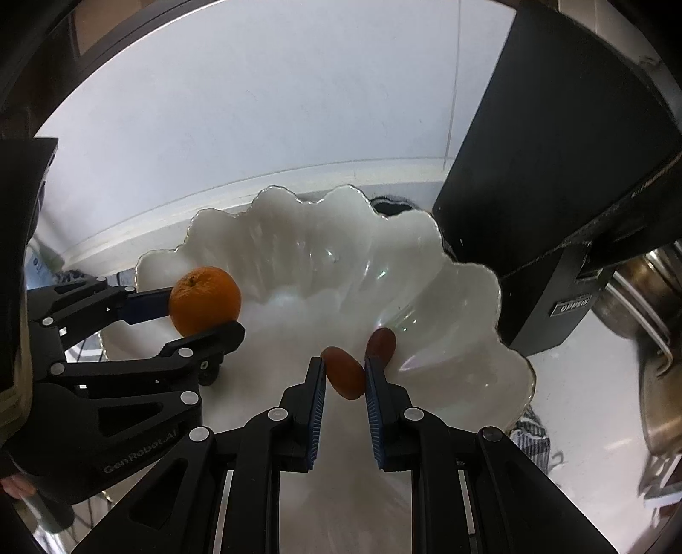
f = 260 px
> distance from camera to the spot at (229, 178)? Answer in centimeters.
22.8cm
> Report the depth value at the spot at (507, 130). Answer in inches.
4.1in
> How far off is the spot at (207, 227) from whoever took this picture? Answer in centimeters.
19.1cm
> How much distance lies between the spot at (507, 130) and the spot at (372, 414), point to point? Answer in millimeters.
156mm
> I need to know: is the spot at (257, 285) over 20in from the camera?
no
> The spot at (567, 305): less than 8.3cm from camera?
no
